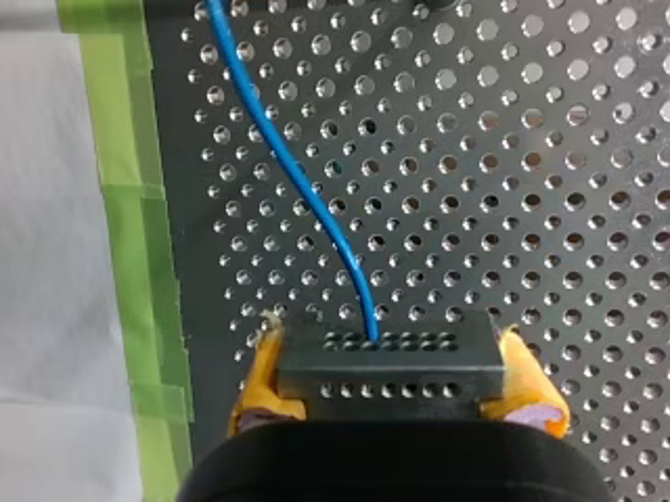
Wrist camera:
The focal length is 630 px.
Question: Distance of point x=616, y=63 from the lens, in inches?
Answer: 10.8 in.

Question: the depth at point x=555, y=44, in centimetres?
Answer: 28.0 cm.

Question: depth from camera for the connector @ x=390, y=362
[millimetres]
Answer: 121 mm.

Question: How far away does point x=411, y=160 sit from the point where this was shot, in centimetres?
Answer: 32.0 cm.

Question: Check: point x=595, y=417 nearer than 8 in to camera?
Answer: No.

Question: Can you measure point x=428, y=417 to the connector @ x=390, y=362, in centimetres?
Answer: 1.3 cm.

